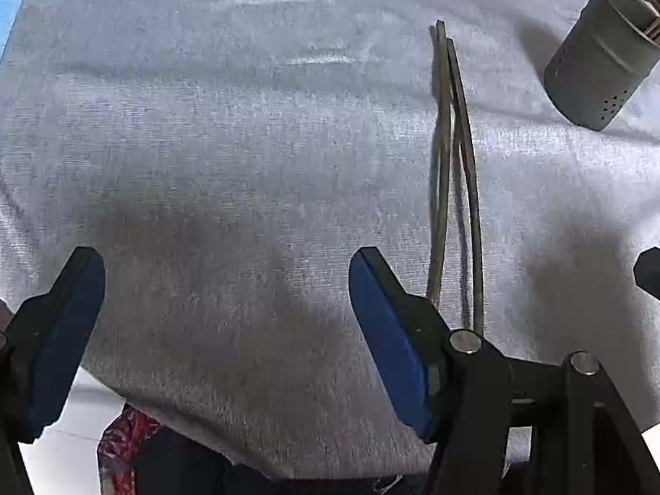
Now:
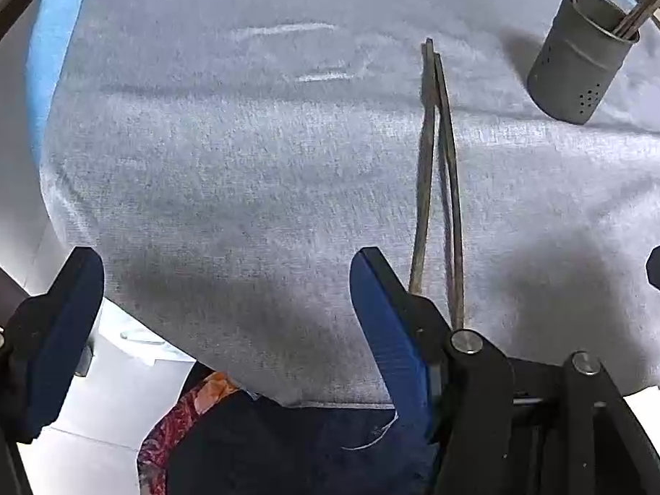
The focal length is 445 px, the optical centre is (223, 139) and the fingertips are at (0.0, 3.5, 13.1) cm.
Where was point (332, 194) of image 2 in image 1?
[331, 212]
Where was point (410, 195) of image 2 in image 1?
[423, 213]
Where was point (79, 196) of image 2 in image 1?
[18, 208]
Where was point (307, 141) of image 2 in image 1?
[300, 141]
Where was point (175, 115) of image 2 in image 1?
[138, 103]
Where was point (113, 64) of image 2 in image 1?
[66, 38]
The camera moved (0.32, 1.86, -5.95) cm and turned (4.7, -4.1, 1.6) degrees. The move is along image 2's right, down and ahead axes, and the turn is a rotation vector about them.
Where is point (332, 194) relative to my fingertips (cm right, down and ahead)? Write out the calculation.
In image 1: (331, 212)
Lens distortion: small
Corrected for the turn = (331, 212) rotated by (-4.7, 4.1, -1.6) degrees = (370, 248)
Shift in y = 248 - 194 = 54 px
Pixels from centre = 248 - 139 = 109 px
Depth = (focal length * move down - pixels from centre * move ahead) / shift = (445 * 1.86 - 109 * (-5.95)) / 54 = (827.7 - (-648.55)) / 54 = 1476.25 / 54 = 27.3 cm
Right of the camera ≈ 6.9 cm
Down from the camera ≈ 3.4 cm
Offset = (right, down, depth) - fingertips = (6.9, 3.4, 27.3) - (0.0, 3.5, 13.1) = (6.9, -0.1, 14.2) cm
Would closing now pinch that exact spot? no
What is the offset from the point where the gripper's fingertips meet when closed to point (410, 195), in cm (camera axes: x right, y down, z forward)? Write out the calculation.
In image 1: (423, 213)
Lens distortion: noticeable, but triangulation still works here
Corrected for the turn = (423, 213) rotated by (-4.7, 4.1, -1.6) degrees = (469, 248)
Shift in x = 469 - 410 = 59 px
Pixels from centre = 469 - 223 = 246 px
Depth = (focal length * move right - pixels from centre * move ahead) / shift = (445 * 0.32 - 246 * (-5.95)) / 59 = (142.4 - (-1463.7)) / 59 = 1606.1 / 59 = 27.2 cm
Right of the camera ≈ 12.3 cm
Down from the camera ≈ 3.6 cm
Offset = (right, down, depth) - fingertips = (12.3, 3.6, 27.2) - (0.0, 3.5, 13.1) = (12.3, 0.1, 14.1) cm
Would closing now pinch that exact spot? no
